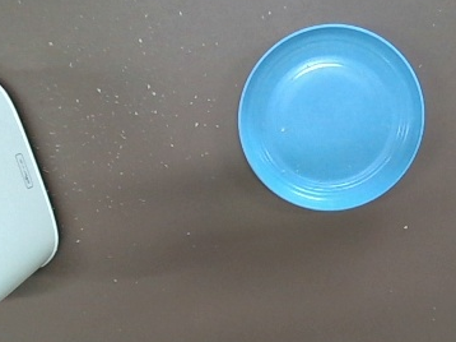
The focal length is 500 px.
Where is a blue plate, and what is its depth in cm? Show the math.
Pixel: (330, 107)
Opposite edges: (238, 117), (423, 117)
Size in pixels = 423 - 238 = 185 px
Real size ≈ 19.7 cm
Depth = focal length × real size / size in pixels = 500 × 19.7 / 185 = 53.2 cm
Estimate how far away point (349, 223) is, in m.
0.582
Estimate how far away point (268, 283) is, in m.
0.599
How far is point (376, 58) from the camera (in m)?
0.518
